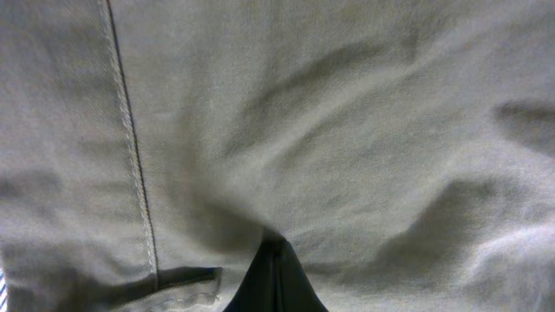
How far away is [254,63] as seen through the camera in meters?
0.072

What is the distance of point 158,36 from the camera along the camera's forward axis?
0.065 metres

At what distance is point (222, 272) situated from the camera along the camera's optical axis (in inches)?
3.67

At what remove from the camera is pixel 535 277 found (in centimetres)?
11.8

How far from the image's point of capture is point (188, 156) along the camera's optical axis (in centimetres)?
7.7

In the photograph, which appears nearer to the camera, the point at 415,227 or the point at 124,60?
the point at 124,60

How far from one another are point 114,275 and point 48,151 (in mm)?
42

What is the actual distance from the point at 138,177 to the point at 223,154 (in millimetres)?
24

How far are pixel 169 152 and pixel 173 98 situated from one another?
15mm

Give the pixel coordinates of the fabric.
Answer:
[347, 130]

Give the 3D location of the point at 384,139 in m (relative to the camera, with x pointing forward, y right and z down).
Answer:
(0.086, 0.032, -0.005)

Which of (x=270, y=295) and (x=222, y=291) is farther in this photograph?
(x=222, y=291)

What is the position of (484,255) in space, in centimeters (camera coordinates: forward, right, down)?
(10.8, 8.0, 3.9)

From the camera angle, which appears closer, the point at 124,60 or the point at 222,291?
the point at 124,60

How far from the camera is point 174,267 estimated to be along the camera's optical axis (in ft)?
0.292

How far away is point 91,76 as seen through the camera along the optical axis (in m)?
0.066

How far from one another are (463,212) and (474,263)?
2.5 centimetres

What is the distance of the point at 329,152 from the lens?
84 millimetres
